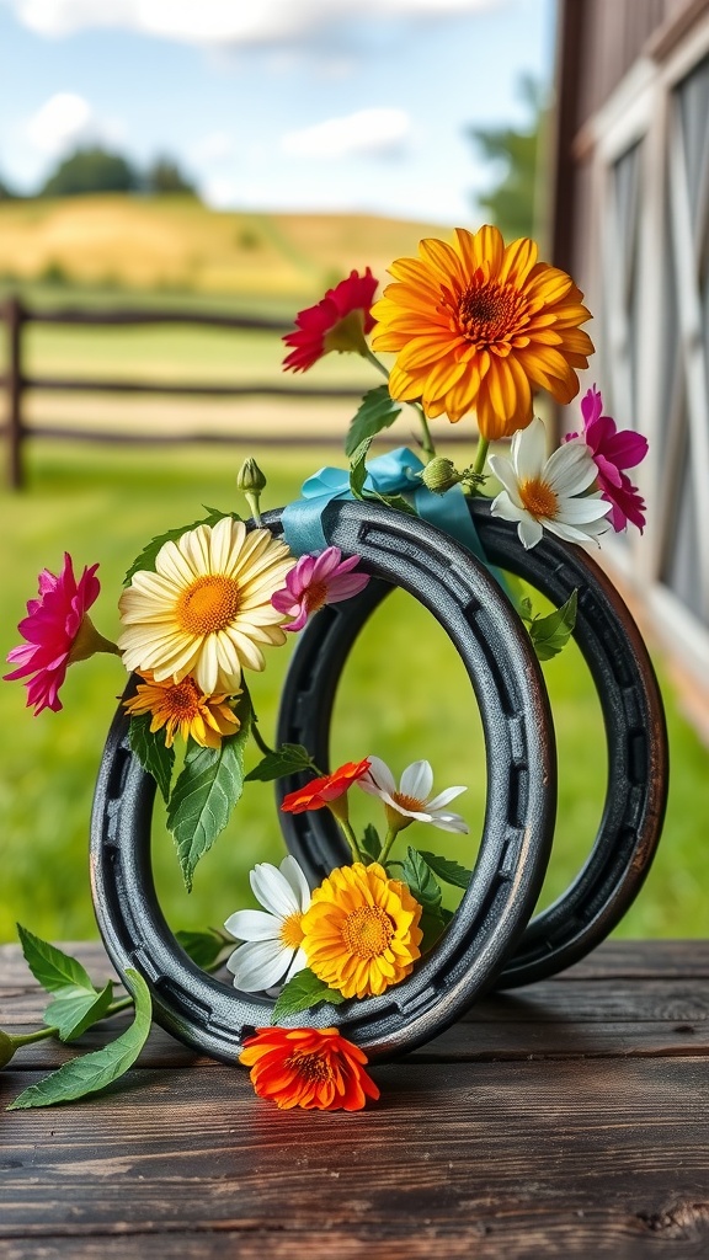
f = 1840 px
In camera coordinates, the spot at x=302, y=1055 has a depth of 54.1cm.
Relative to the camera, the white daisy at x=206, y=607 sits at a depth of 54.5cm.
The estimated depth of the magenta flower at x=613, y=460 from the camera is 57.8cm.
